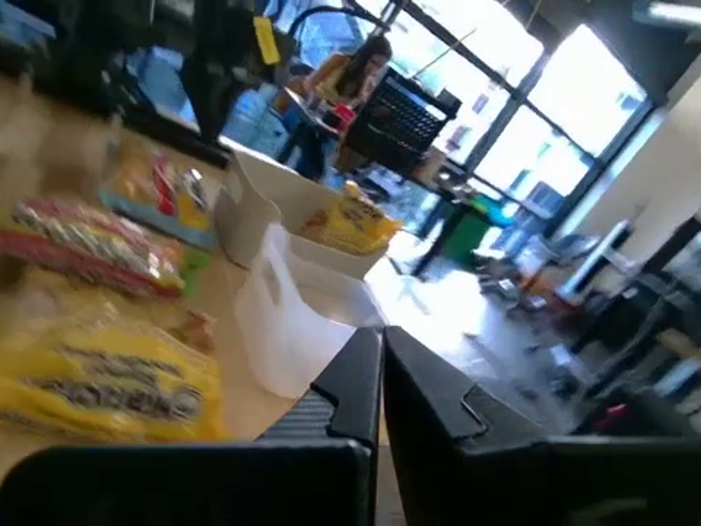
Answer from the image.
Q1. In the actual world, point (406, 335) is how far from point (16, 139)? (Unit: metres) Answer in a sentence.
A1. In the real scene, point (406, 335) and point (16, 139) are separated by 0.52 m, point to point.

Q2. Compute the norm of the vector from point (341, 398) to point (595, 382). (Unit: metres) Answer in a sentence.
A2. As the crow flies, point (341, 398) to point (595, 382) is 3.93 m.

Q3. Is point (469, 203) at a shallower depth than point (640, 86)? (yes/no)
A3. Yes.

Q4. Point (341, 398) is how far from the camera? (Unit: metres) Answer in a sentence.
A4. Point (341, 398) lies at roughly 0.07 m from the camera.

